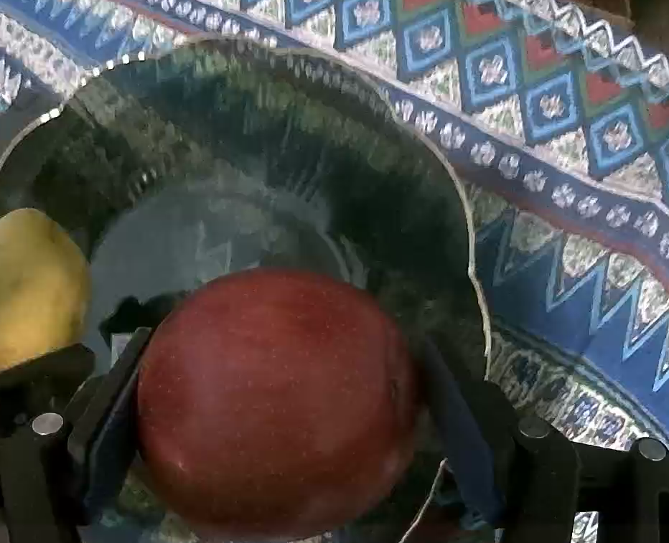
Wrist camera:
Question: the spot at x=177, y=242 vs the spot at x=494, y=422, which is further away
Answer: The more distant is the spot at x=177, y=242.

Question: the spot at x=108, y=453 vs the spot at x=347, y=146, which is further away
Answer: The more distant is the spot at x=347, y=146.

Question: the spot at x=371, y=371 vs the spot at x=644, y=403, which is further away
Answer: The more distant is the spot at x=644, y=403.

Question: From the viewpoint of this shot, is the spot at x=346, y=437 under 2 inches away? Reply YES or NO.
Answer: NO

